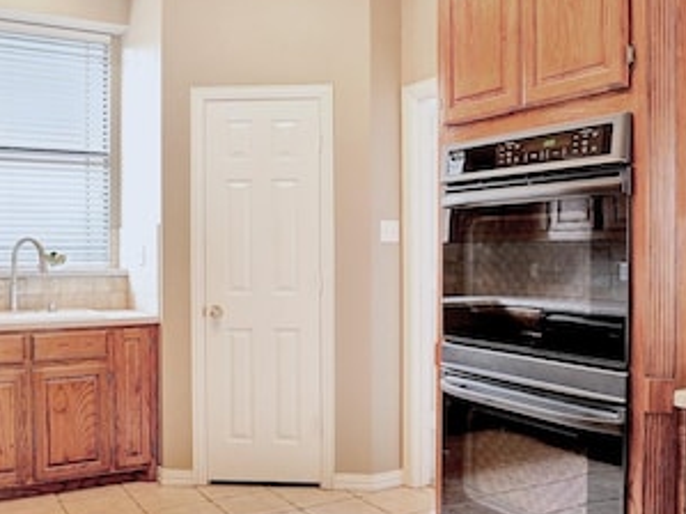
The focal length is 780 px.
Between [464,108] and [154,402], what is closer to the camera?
[464,108]

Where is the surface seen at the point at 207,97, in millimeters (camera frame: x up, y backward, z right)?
(810, -3934, -686)

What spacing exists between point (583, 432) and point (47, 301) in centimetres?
322

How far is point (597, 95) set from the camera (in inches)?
83.5

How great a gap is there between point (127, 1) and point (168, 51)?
0.86 m

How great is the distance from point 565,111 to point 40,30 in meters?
3.34

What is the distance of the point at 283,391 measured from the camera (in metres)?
3.97

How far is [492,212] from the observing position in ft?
8.07

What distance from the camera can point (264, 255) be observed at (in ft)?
13.0

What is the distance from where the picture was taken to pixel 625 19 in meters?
2.03

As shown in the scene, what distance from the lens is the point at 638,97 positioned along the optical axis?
2.00 meters

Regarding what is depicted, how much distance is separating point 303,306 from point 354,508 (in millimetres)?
991

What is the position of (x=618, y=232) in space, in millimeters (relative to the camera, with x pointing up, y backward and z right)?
(64, -2043, 712)

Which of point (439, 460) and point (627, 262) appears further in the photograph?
point (439, 460)

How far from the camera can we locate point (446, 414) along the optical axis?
2668mm

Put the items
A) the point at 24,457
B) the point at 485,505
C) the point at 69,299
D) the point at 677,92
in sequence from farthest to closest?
the point at 69,299 → the point at 24,457 → the point at 485,505 → the point at 677,92

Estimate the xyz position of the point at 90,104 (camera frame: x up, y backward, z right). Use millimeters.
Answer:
(906, -4584, -1495)

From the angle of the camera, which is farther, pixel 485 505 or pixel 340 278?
pixel 340 278

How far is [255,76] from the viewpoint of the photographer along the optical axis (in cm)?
393

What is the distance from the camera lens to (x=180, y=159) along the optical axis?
155 inches

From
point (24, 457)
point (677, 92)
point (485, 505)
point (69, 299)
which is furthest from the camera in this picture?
point (69, 299)

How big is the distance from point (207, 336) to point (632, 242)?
8.14 ft

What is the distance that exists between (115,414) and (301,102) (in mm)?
1832
